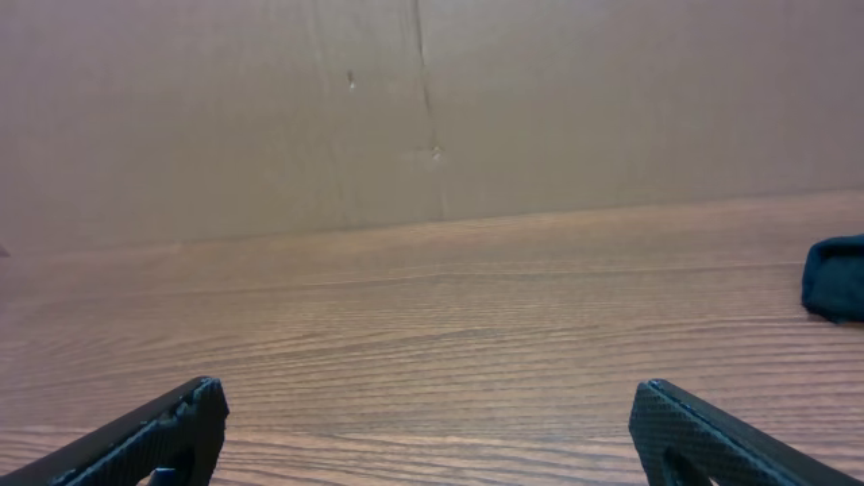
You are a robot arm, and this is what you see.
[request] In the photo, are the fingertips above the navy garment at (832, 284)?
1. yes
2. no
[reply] 2.
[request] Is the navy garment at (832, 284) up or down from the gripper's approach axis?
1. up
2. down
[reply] 2.
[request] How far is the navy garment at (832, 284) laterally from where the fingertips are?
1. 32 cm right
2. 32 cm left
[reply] 1.
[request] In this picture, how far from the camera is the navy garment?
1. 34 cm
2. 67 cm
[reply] 1.
